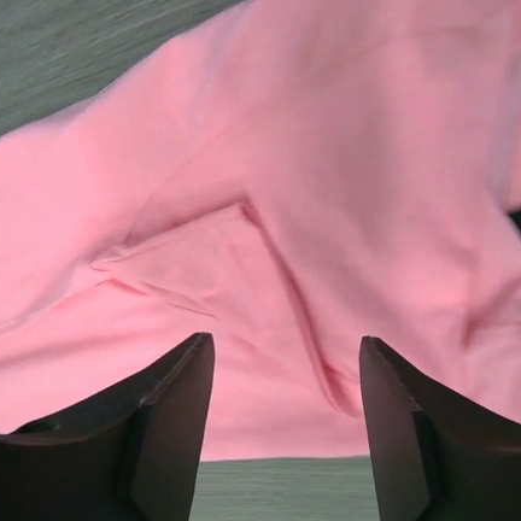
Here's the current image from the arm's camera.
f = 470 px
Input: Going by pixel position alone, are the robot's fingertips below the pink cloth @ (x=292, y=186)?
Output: yes
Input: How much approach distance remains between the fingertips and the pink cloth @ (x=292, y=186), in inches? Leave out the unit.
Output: 3.6
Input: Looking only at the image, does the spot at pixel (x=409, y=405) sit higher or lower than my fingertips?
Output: lower
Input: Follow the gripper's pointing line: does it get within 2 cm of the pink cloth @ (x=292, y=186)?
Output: yes
